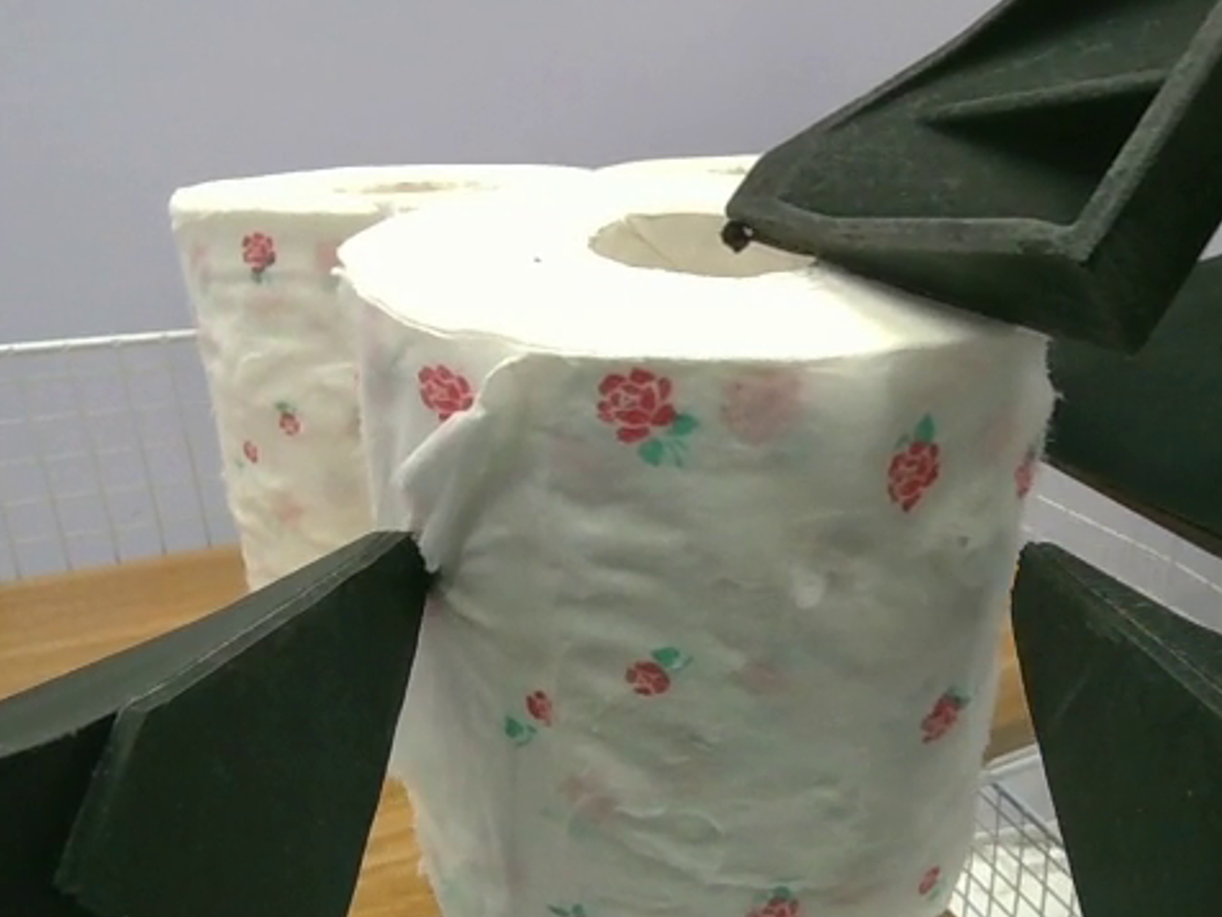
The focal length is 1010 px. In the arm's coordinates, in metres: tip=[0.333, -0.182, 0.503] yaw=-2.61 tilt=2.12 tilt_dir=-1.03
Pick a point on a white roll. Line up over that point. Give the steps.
White roll: at (704, 489)
Going straight down, the gripper lands at: (710, 570)
Error right in the picture ≈ 0.000 m
Error up in the picture ≈ -0.022 m (measured in the arm's xy plane; from this camera angle, the point appears above the landing spot)
Picture right, in the arm's axes = (cos(yaw), sin(yaw)) = (cos(-2.61), sin(-2.61)) = (-0.862, -0.507)
Picture up, in the arm's axes = (-sin(yaw), cos(yaw)) = (0.507, -0.862)
Move = error right × picture right + error up × picture up = 0.000 × (-0.862, -0.507) + (-0.022) × (0.507, -0.862) = (-0.011, 0.019) m
Goal = tip + move = (0.333, -0.182) + (-0.011, 0.019) = (0.322, -0.163) m
Length of the move = √((-0.011)² + 0.019²) = 0.022 m
Already lined up (within 0.02 m)? 0.022 ≥ 0.02, so no
